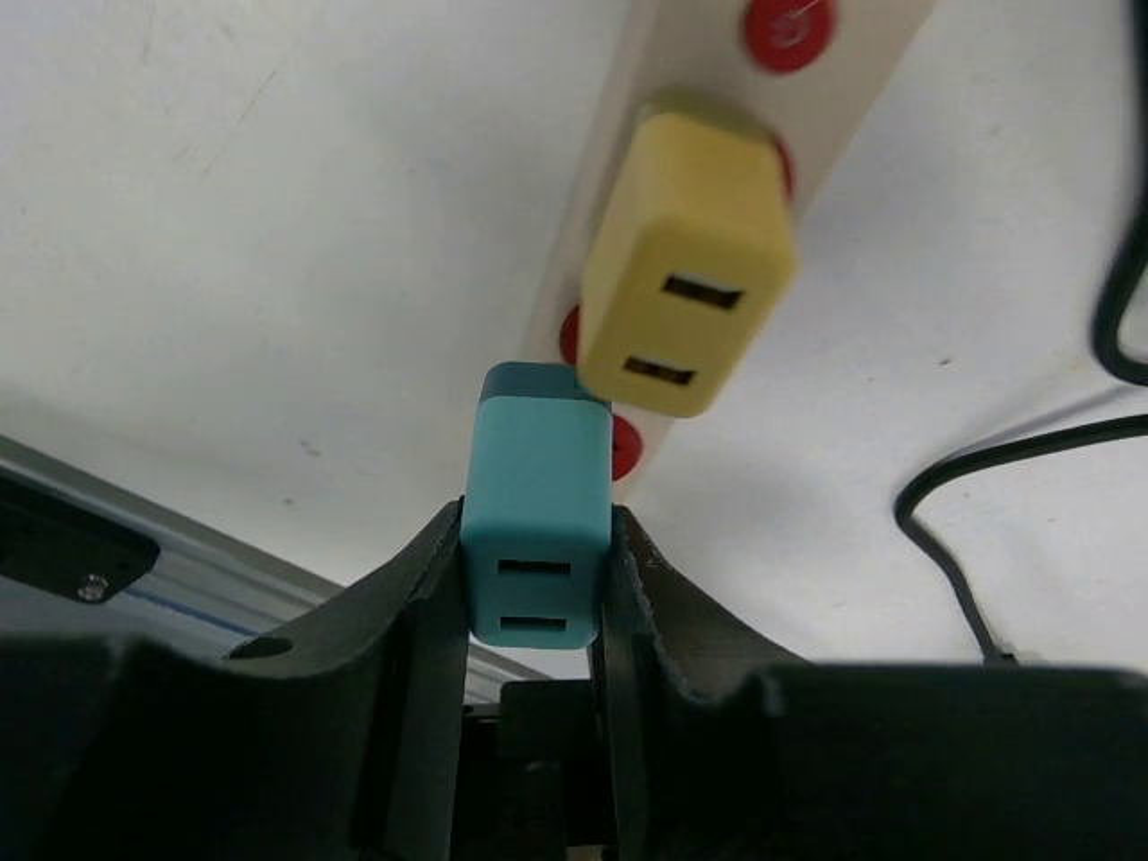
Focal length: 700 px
Is the teal two-port plug located at [535, 506] thinner than 6 cm in width?
Yes
Image-space vertical direction needed to move the teal two-port plug located at [535, 506] onto the yellow plug located at [691, 264]: up or down?
up
in the picture, is the white power strip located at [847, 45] down or up relative to the yellow plug located at [691, 264]?
up
